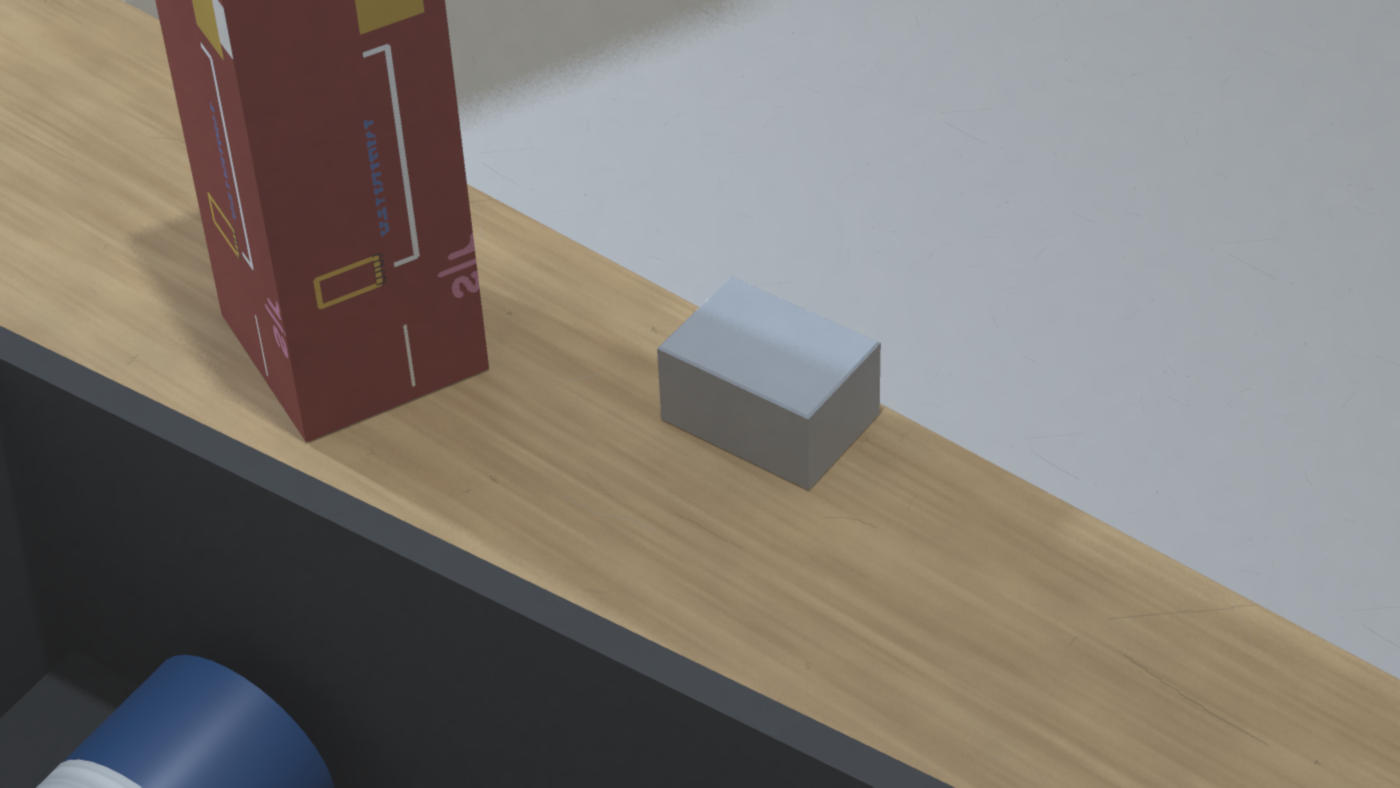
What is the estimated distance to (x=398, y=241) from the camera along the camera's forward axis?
0.81 meters

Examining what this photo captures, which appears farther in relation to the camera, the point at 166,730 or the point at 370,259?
the point at 370,259

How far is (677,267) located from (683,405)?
141.7 cm

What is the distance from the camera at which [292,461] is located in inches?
32.78

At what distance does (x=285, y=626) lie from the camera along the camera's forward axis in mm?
695

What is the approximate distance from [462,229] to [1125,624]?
22.7 centimetres

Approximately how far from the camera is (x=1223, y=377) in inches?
83.74

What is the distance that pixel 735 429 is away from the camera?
2.689 feet

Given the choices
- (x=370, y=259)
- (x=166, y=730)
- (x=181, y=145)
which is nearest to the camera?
(x=166, y=730)

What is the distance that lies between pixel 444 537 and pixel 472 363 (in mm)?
69

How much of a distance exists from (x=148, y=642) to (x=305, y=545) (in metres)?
0.10

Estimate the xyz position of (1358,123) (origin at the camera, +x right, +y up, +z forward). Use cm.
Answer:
(56.6, 23.3, 234.5)

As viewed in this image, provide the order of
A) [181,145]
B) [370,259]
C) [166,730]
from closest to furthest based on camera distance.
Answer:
[166,730]
[370,259]
[181,145]

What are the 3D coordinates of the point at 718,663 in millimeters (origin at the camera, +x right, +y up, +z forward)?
(5, -76, 770)

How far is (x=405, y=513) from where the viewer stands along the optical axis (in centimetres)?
81.5

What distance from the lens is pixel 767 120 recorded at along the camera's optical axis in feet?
7.79

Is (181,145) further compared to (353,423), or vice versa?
(181,145)

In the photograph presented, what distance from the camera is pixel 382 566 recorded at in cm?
64.8

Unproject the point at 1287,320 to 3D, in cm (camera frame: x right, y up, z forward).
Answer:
(46.8, 5.9, 217.1)

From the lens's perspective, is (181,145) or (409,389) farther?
(181,145)

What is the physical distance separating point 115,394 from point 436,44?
14.8cm

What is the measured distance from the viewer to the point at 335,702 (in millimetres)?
706

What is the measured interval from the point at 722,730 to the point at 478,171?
5.778 ft
